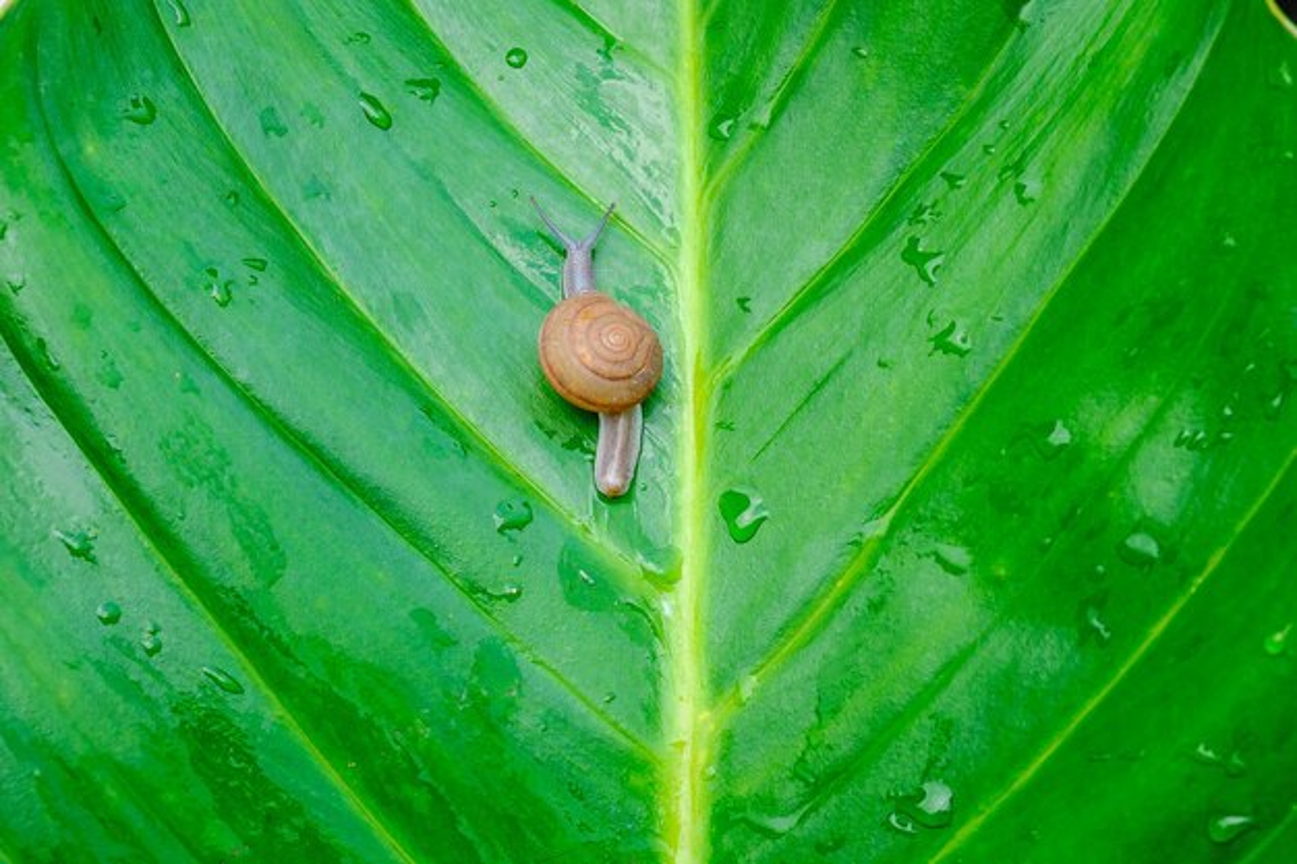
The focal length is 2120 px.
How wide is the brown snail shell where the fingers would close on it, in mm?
About 25 mm.
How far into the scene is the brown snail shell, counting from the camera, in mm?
About 402 mm.
